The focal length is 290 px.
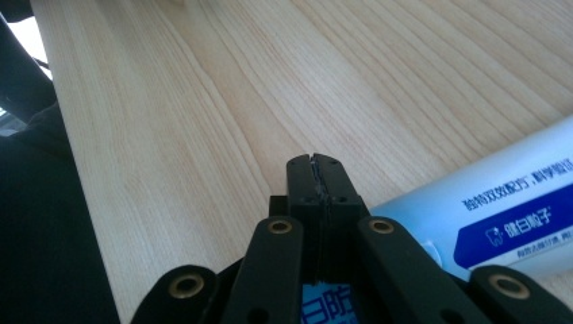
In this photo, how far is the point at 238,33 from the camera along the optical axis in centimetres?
17.7

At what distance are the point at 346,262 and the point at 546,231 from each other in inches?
2.52

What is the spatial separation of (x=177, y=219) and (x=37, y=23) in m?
0.202

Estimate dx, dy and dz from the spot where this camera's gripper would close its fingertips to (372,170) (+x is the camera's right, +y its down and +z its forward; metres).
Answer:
(0.030, -0.002, 0.021)

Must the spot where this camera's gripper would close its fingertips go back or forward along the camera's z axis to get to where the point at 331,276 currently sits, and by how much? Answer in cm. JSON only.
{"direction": "back", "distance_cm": 4.0}

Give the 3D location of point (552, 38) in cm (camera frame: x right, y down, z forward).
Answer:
(12.6, -5.8, 13.8)

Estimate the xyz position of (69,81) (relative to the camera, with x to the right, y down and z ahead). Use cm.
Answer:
(-14.1, -5.2, 19.0)

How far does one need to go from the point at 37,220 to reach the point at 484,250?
0.214 metres

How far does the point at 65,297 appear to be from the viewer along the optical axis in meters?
0.142

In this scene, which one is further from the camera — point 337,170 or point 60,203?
point 60,203

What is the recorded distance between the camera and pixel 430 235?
0.088 m

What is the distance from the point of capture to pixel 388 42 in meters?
0.155

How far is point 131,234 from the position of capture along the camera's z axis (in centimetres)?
14.4

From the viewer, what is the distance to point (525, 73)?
0.442ft

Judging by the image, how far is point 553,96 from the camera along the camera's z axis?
129mm

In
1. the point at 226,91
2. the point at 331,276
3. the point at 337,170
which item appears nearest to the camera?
the point at 331,276

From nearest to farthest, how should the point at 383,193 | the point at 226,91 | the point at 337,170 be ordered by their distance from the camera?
the point at 337,170
the point at 383,193
the point at 226,91

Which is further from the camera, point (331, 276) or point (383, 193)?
point (383, 193)

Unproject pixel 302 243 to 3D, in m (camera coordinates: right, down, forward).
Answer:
(0.004, 0.018, 0.064)

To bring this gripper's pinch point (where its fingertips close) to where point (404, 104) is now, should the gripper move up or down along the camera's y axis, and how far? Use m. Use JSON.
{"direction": "up", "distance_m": 0.034}

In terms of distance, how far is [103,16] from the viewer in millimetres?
206

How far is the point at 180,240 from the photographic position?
0.138 metres

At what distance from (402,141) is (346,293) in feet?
0.282

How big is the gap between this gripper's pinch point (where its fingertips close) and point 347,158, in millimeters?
33

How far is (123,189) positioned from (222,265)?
6.9 cm

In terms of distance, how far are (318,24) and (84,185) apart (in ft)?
0.518
